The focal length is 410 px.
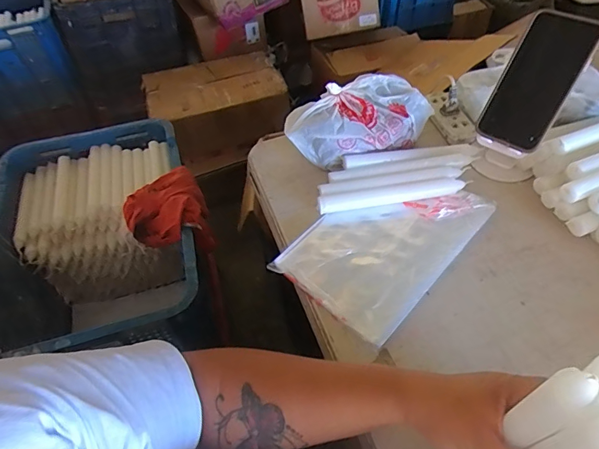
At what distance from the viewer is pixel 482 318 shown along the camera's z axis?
448 mm

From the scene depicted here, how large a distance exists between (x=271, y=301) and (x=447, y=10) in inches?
61.80

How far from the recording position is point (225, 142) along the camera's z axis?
143.7cm

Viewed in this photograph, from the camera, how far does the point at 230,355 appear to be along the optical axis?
38.5cm

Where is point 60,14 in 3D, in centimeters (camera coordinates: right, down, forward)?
(-76.9, -67.6, 133.8)

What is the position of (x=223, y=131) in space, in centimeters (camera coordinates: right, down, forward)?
(-25.4, -31.1, 139.0)

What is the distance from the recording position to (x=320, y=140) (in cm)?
56.7

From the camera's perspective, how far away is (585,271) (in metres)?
0.48

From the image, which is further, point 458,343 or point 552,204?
point 552,204

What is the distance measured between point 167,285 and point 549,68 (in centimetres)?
89.6

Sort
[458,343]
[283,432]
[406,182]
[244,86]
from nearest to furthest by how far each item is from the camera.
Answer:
[283,432] → [458,343] → [406,182] → [244,86]

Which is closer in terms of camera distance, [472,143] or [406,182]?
[406,182]

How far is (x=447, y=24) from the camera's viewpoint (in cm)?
197.8

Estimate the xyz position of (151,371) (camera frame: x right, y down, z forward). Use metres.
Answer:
(-0.118, 0.118, 0.331)

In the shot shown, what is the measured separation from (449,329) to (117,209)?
2.251 ft

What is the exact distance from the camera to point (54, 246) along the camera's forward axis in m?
0.84

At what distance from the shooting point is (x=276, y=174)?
24.13 inches

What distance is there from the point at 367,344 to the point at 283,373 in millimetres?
111

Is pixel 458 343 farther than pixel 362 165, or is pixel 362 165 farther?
pixel 362 165

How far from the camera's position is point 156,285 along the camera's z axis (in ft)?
3.37

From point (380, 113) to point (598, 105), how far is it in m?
0.34

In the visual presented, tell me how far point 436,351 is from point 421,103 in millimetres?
347

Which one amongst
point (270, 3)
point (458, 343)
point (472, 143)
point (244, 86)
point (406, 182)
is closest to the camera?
point (458, 343)
